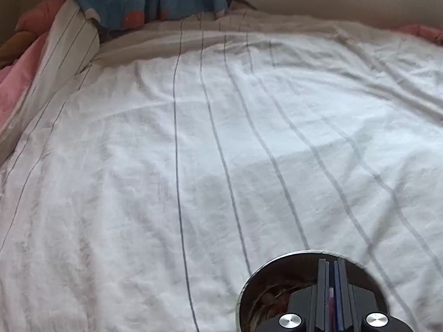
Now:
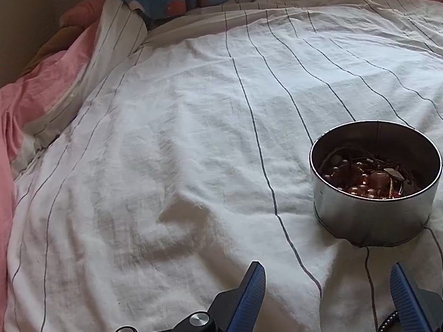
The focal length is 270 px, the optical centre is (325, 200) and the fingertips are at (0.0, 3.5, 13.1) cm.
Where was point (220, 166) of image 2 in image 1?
[140, 293]
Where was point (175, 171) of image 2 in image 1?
[94, 299]
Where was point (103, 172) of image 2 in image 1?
[28, 267]
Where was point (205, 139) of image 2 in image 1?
[126, 242]
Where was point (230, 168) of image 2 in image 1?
[151, 296]
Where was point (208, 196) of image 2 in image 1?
out of view
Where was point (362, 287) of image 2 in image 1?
out of view
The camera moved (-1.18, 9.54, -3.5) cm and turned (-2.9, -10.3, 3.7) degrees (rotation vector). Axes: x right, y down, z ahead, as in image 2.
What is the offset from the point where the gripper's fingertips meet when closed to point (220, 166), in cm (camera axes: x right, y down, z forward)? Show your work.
Same point in image 1: (140, 293)
Lens distortion: too large to triangulate
Depth by eye: about 21.5 cm
Right of the camera: about -8.9 cm
Down from the camera: about -2.8 cm
From the fingertips = (right, down, depth) - fingertips = (-8.9, -2.8, 21.5) - (0.0, 3.5, 13.1) = (-8.9, -6.3, 8.4) cm
Between the fingers? no
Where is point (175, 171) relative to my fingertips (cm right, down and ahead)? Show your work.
Same point in image 1: (94, 299)
Lens distortion: too large to triangulate
Depth by eye: about 19.2 cm
Right of the camera: about -12.0 cm
Down from the camera: about -2.3 cm
From the fingertips = (right, down, depth) - fingertips = (-12.0, -2.3, 19.2) - (0.0, 3.5, 13.1) = (-12.0, -5.8, 6.1) cm
Between the fingers? no
